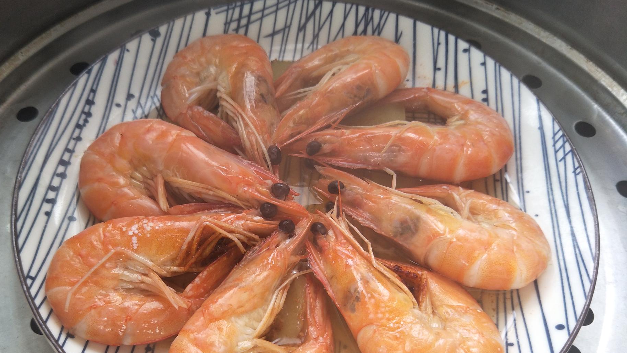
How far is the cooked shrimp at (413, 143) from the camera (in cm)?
20.3
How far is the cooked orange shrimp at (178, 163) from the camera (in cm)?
18.8
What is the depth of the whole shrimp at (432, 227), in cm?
18.0
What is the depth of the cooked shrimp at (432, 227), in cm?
18.0
